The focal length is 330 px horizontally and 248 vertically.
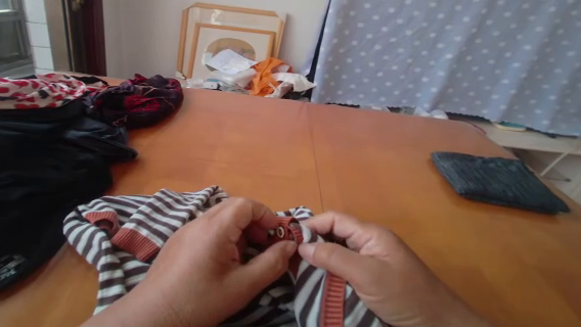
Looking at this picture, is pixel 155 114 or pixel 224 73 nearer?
pixel 155 114

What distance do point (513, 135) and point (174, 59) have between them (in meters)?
1.70

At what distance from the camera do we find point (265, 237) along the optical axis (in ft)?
1.11

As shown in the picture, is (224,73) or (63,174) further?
(224,73)

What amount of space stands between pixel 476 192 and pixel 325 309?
40.3 cm

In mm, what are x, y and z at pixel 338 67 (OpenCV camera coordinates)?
(204, -540, 1311)

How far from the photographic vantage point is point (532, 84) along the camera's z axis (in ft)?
4.76

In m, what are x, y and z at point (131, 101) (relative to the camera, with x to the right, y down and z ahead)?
(-0.320, -0.163, 0.607)

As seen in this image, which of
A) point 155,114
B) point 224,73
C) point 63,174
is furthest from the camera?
point 224,73

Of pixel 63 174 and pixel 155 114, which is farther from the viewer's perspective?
pixel 155 114

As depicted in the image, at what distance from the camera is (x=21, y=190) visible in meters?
0.36

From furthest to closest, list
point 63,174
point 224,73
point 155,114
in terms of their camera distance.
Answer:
point 224,73
point 155,114
point 63,174

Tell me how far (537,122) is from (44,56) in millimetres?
2275

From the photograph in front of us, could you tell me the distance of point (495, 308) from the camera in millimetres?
426

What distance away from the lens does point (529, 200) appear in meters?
0.59

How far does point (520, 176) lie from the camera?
64.0 cm

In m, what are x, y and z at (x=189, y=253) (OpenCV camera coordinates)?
(-0.078, 0.084, 0.273)

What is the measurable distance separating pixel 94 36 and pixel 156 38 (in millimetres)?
271

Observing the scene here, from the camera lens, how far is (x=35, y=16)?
112.0 cm

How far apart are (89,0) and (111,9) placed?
0.19 m

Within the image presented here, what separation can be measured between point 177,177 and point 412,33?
1221mm

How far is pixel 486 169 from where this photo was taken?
0.64 meters

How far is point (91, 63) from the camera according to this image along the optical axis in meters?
1.31
